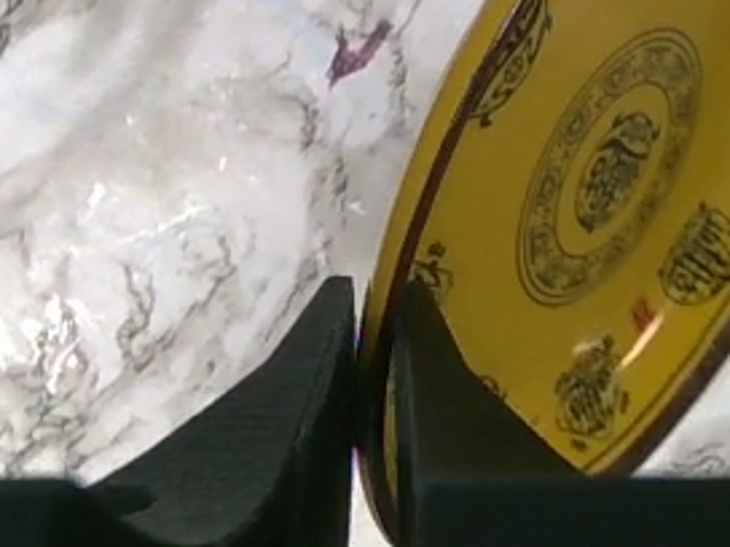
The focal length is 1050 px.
depth to the point at column 124, row 325 (centimetres): 35.2
distance the point at column 377, row 60 to the point at column 122, row 84 (centimetres): 8.3
the point at column 135, row 105 camera range (centimetres): 34.3
depth at the point at column 30, row 374 (centimetres): 35.3
depth reading for the point at column 122, row 84 (centimetres): 34.2
distance between the point at column 567, row 264 and the point at column 30, row 374 (centimetres): 21.8
